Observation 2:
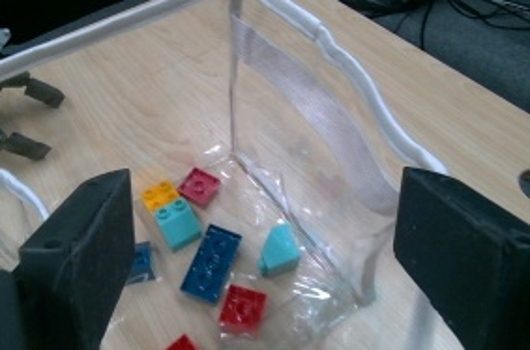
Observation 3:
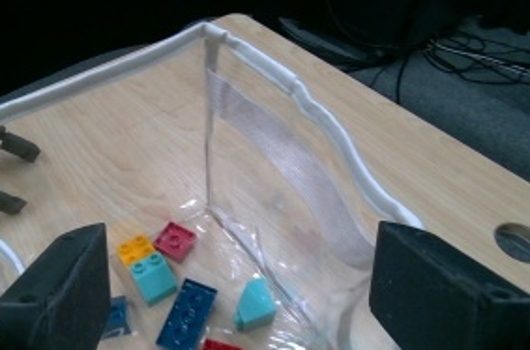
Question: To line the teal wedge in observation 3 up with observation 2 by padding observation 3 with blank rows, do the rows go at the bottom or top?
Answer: bottom

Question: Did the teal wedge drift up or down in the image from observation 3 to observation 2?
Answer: up

